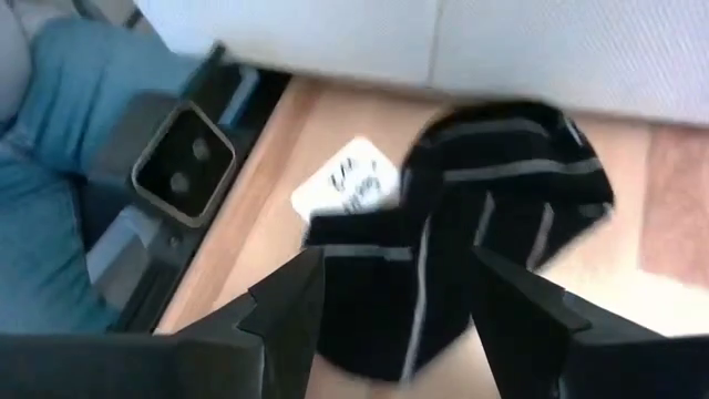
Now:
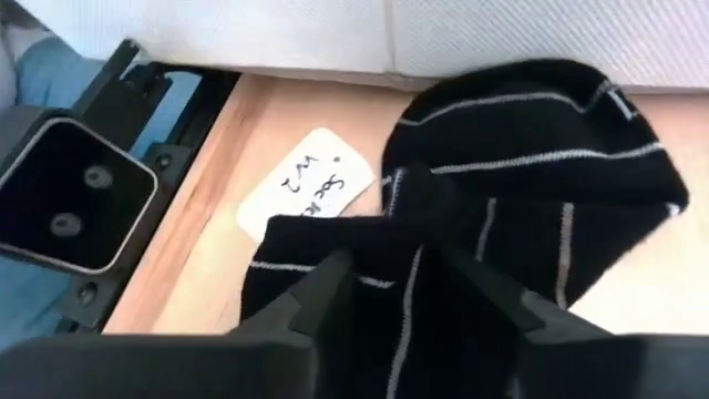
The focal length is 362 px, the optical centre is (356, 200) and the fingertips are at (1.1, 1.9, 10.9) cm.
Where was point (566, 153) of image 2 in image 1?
[540, 169]
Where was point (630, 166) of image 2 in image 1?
[581, 179]
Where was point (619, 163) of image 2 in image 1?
[574, 177]
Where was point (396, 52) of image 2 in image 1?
[434, 71]
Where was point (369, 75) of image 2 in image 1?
[406, 87]
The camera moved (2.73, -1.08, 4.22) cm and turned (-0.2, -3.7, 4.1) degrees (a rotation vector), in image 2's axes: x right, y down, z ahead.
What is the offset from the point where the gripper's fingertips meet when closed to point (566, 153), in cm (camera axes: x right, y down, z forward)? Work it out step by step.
Same point in image 1: (540, 169)
Lens distortion: small
Without the rotation = (540, 169) rotated by (0.2, 3.7, -4.1) degrees = (568, 152)
Disparity in x = 568 - 566 = 2 px, too small to triangulate
Estimated depth ~ 10.0 cm
Right of the camera = (x - centre x) * depth / focal length = (566 - 356) * 10.0 / 362 = 5.8 cm
Down from the camera = (y - centre y) * depth / focal length = (153 - 200) * 10.0 / 362 = -1.3 cm
Offset = (right, down, depth) - fingertips = (5.8, -1.3, 10.0) - (1.1, 1.9, 10.9) = (4.7, -3.2, -0.9) cm
Is that point where the fingertips would close? no
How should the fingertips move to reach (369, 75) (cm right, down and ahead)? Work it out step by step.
Same point in image 1: (406, 87)
Lens distortion: small
Without the rotation = (406, 87) rotated by (0.2, 3.7, -4.1) degrees = (422, 80)
Disparity in x = 422 - 369 = 53 px
Pixels from centre = 422 - 356 = 66 px
Depth = (focal length * move right - pixels from centre * move ahead) / disparity = (362 * 2.73 - 66 * 4.22) / 53 = (988.26 - 278.52) / 53 = 709.74 / 53 = 13.4 cm
Right of the camera = (x - centre x) * depth / focal length = (369 - 356) * 13.4 / 362 = 0.5 cm
Down from the camera = (y - centre y) * depth / focal length = (75 - 200) * 13.4 / 362 = -4.6 cm
Offset = (right, down, depth) - fingertips = (0.5, -4.6, 13.4) - (1.1, 1.9, 10.9) = (-0.6, -6.5, 2.5) cm
Is that point where the fingertips would close? no
